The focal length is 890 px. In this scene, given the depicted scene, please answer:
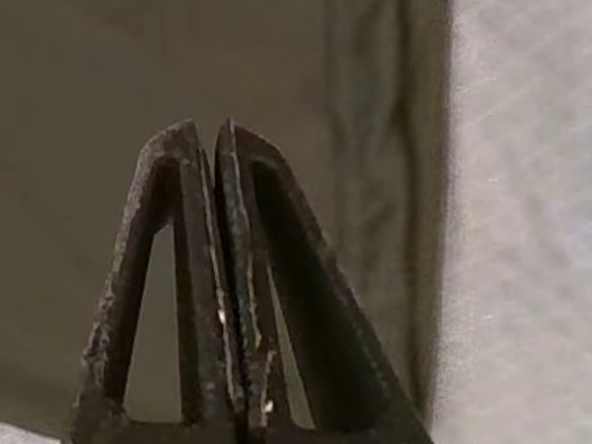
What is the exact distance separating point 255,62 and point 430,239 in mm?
65

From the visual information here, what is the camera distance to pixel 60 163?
0.248 meters

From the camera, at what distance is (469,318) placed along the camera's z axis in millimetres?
245

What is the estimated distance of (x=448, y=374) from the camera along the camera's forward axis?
9.91 inches

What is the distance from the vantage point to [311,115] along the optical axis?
0.234 meters

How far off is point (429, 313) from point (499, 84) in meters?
0.063

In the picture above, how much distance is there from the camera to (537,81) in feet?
0.744

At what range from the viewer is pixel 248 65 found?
228 millimetres

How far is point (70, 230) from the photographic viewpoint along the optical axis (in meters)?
0.260

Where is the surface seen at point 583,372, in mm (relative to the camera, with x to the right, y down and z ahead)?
(72, 38, 245)

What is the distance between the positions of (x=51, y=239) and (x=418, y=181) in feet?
0.355

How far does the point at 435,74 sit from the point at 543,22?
27mm

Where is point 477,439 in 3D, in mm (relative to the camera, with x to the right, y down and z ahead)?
(48, 59, 258)

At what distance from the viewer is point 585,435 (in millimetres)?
251

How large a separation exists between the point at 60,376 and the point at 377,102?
132 millimetres

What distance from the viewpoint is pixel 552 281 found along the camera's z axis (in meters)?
0.239

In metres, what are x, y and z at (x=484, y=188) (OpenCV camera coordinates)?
(0.046, -0.009, 0.235)
